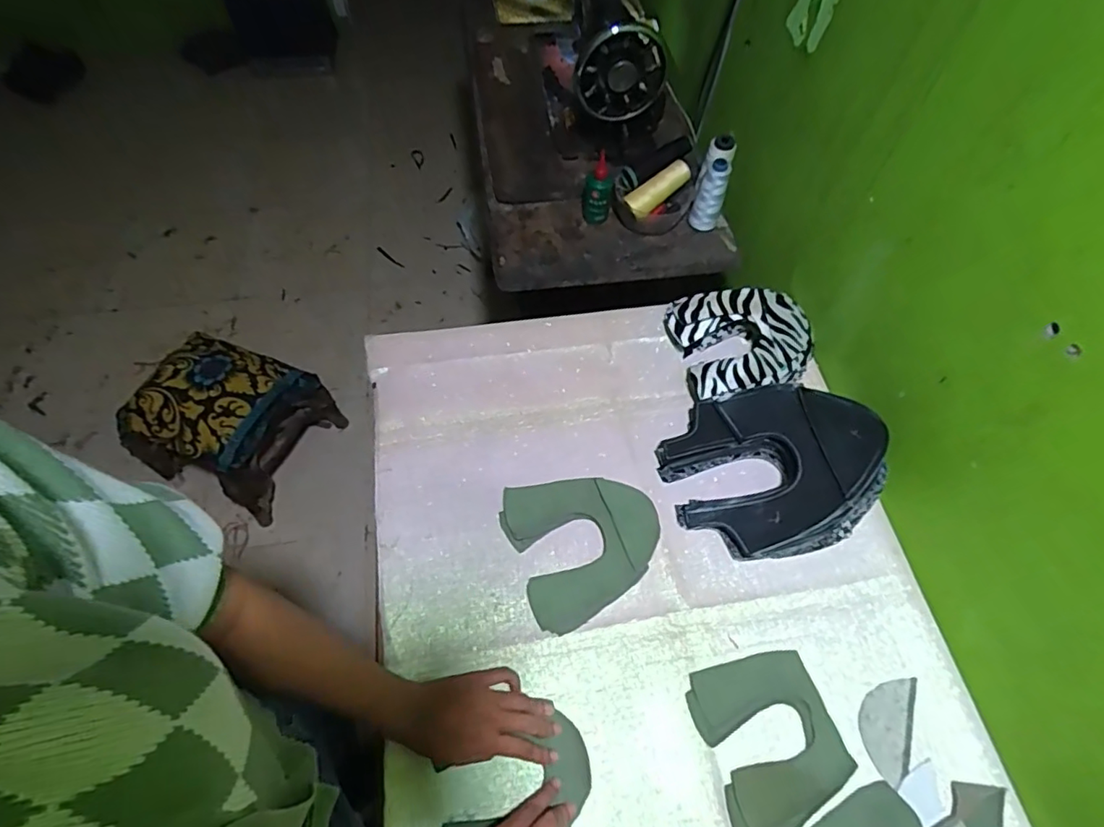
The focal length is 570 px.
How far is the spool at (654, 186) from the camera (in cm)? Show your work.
Edge pixels: (630, 210), (690, 168)
Actual span ≈ 11.3 cm
Span in the image = sqrt((690 - 630)^2 + (210 - 168)^2) = 73 px
Distance from the camera = focal length * actual span / span in the image = 570 * 11.3 / 73 = 88.2 cm
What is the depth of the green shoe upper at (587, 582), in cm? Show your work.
Edge pixels: (501, 527), (660, 527)
Actual span ≈ 18.3 cm
Span in the image = 660 - 501 = 159 px
Distance from the camera = focal length * actual span / span in the image = 570 * 18.3 / 159 = 65.6 cm
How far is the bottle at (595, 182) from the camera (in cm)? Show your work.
Edge pixels: (603, 150), (592, 224)
Actual span ≈ 11.7 cm
Span in the image = sqrt((603 - 592)^2 + (224 - 150)^2) = 75 px
Distance from the camera = focal length * actual span / span in the image = 570 * 11.7 / 75 = 88.9 cm
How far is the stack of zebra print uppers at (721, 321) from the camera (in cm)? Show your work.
Edge pixels: (676, 349), (809, 320)
Actual span ≈ 18.2 cm
Span in the image = sqrt((809 - 676)^2 + (349 - 320)^2) = 136 px
Distance from the camera = focal length * actual span / span in the image = 570 * 18.2 / 136 = 76.3 cm
